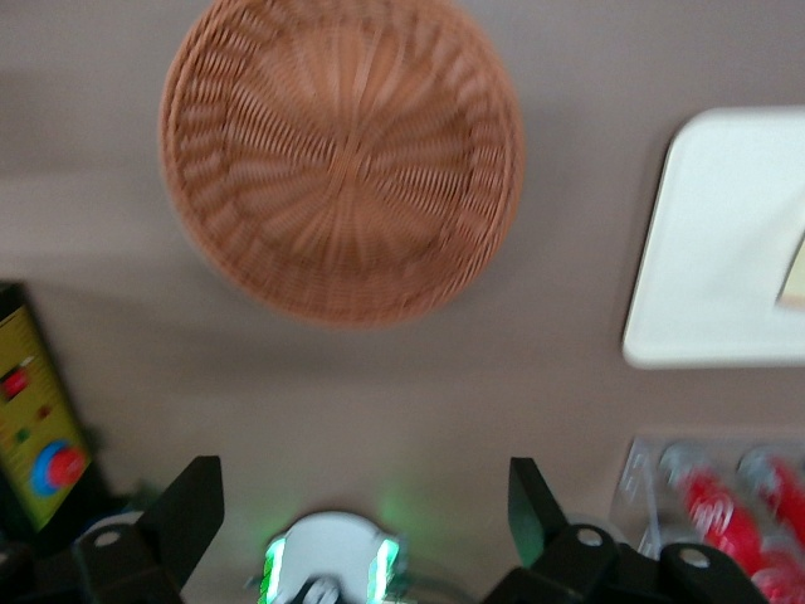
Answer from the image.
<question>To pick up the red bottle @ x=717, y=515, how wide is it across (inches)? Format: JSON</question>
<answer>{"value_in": 2.2}</answer>
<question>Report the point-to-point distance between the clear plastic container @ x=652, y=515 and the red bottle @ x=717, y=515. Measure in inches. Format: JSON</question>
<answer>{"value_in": 4.8}</answer>
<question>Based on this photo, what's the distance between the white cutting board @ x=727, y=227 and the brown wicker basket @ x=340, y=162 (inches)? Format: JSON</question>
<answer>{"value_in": 15.0}</answer>
